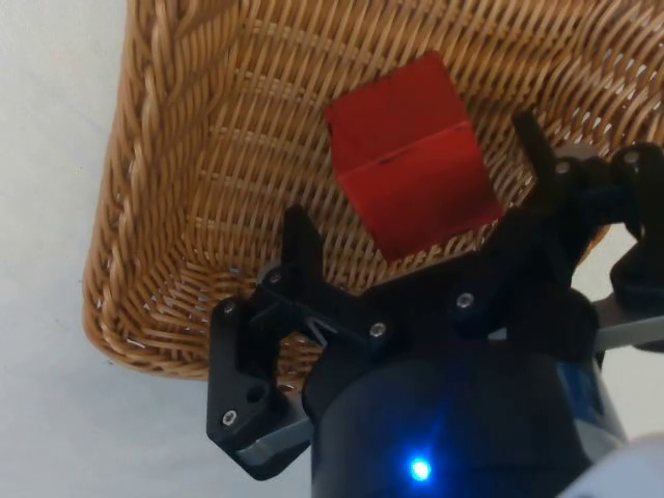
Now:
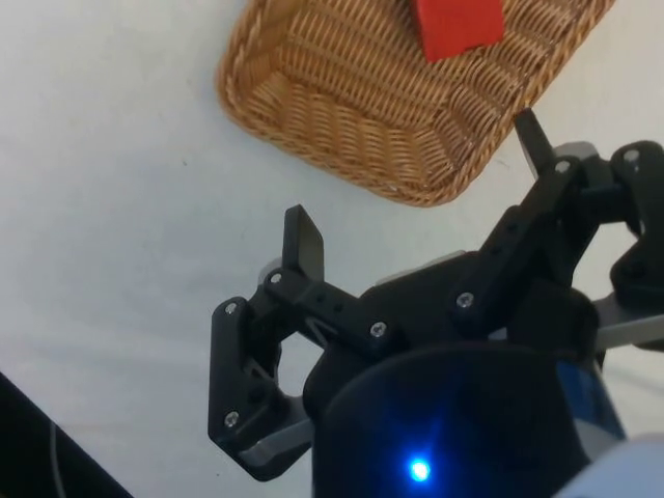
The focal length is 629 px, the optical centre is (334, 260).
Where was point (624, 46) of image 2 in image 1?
out of view
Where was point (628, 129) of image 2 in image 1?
out of view
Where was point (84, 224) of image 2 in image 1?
[15, 437]
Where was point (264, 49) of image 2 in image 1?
[150, 263]
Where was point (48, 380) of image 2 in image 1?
out of view
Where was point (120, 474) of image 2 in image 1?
out of view
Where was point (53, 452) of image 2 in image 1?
out of view
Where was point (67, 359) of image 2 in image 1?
out of view
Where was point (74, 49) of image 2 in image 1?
out of view
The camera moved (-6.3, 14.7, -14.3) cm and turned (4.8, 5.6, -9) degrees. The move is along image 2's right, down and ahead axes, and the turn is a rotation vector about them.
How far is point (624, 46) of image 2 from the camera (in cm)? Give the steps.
Match in image 1: out of view, so can't triangulate
Depth ≈ 46.3 cm
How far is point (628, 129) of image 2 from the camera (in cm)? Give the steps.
Match in image 1: out of view, so can't triangulate
Depth ≈ 50.7 cm
